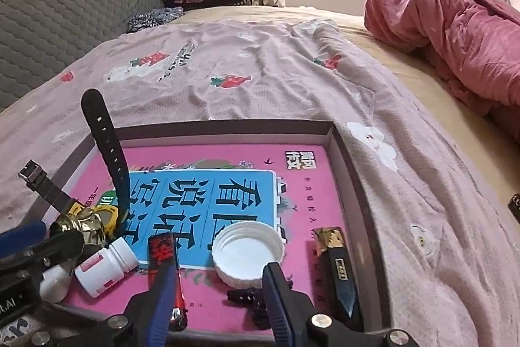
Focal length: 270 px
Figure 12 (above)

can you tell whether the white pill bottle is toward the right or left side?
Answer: left
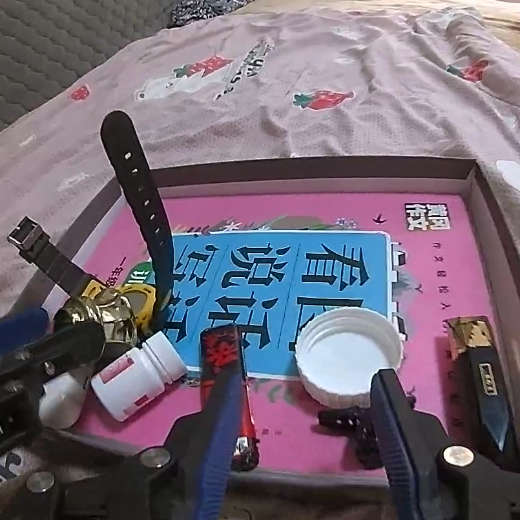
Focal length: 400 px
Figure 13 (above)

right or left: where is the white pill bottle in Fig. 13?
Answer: left
